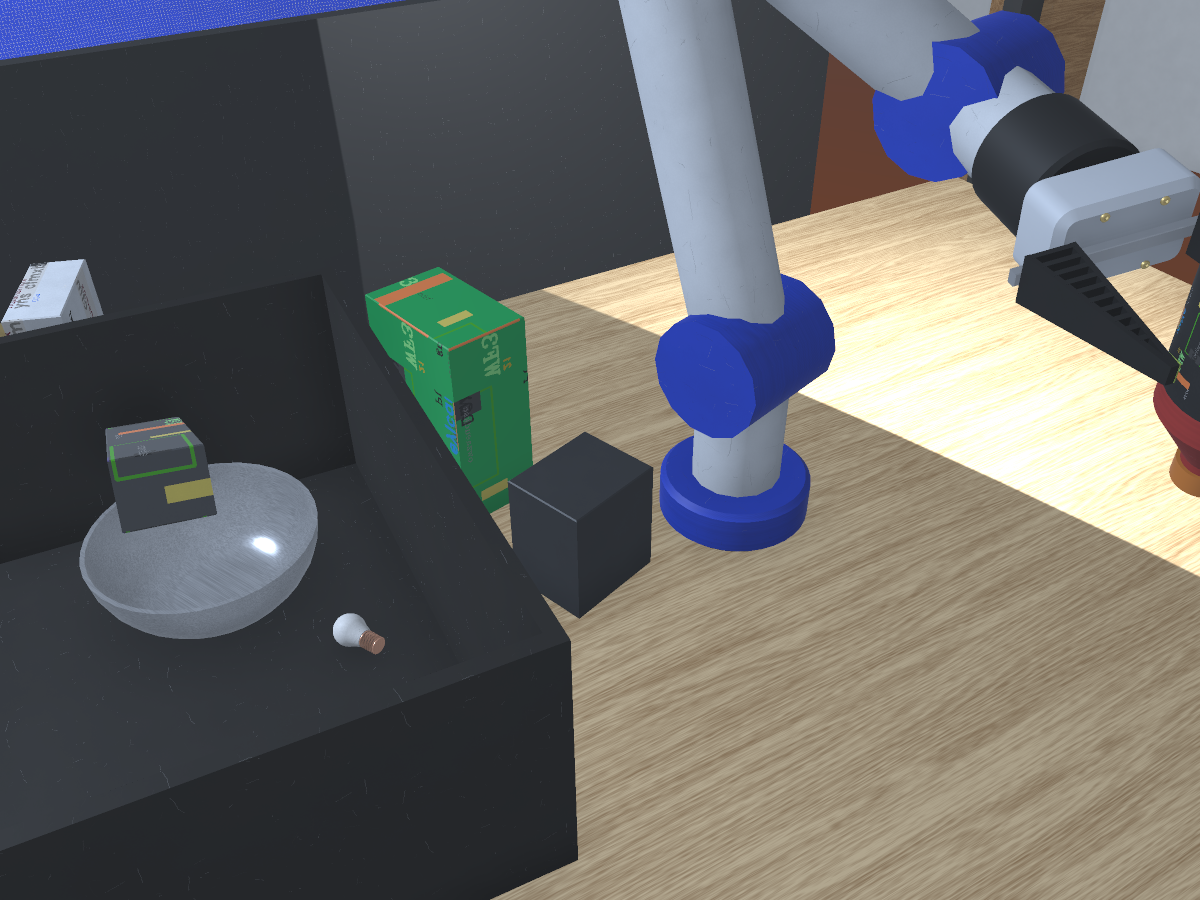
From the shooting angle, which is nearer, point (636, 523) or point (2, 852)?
point (2, 852)

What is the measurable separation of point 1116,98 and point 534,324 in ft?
10.899

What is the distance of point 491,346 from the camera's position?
0.721 metres

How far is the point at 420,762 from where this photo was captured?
467 millimetres

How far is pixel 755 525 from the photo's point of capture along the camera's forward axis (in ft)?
2.444

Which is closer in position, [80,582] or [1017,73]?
[1017,73]

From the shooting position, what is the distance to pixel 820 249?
114.7cm

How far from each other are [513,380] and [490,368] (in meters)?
0.026

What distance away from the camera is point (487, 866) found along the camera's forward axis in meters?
0.535

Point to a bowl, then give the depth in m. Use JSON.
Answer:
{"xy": [207, 557], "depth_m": 0.751}

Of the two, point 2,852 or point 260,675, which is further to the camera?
point 260,675

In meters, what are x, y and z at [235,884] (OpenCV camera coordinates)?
(-0.156, 0.186, 0.456)

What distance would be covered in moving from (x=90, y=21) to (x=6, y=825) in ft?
10.347

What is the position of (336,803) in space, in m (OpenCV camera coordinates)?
(-0.113, 0.152, 0.457)

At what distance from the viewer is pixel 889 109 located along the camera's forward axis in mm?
668

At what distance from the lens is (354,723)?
1.427ft

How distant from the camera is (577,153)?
1327 millimetres

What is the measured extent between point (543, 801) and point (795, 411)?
472mm
